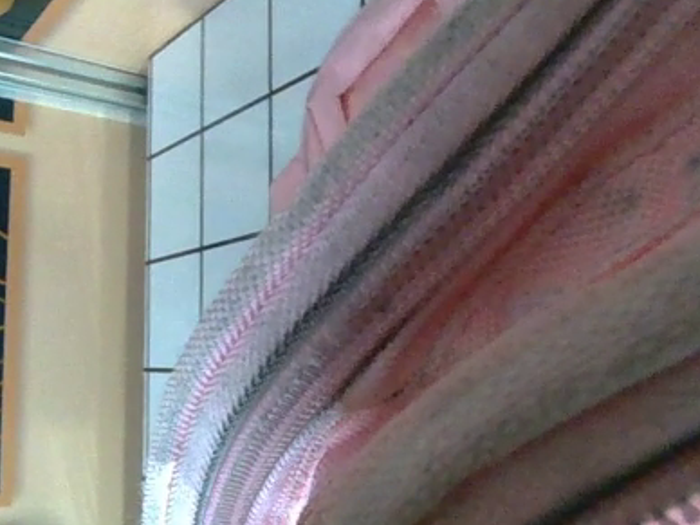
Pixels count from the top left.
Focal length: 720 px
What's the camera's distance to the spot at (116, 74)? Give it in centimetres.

approx. 71.4 cm

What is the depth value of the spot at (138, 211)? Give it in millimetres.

approx. 735 mm

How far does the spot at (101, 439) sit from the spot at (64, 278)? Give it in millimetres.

approx. 164 mm

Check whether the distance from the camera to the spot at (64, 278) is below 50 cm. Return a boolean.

false

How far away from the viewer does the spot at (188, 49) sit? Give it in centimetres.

approx. 62.3 cm

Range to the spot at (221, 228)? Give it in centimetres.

approx. 55.9 cm

